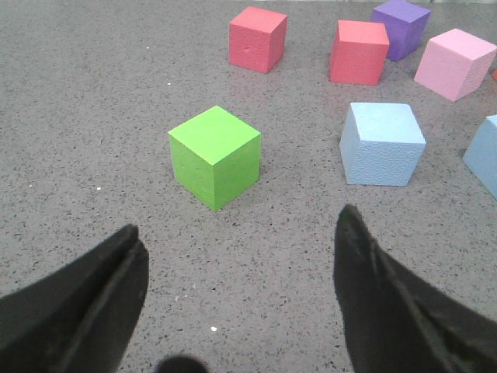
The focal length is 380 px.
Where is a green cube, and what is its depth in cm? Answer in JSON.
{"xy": [214, 147], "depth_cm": 32.6}
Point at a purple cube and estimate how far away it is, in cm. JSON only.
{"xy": [404, 19], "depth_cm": 52.2}
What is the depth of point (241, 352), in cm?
26.8
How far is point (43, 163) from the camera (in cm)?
39.3
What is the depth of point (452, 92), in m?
0.486
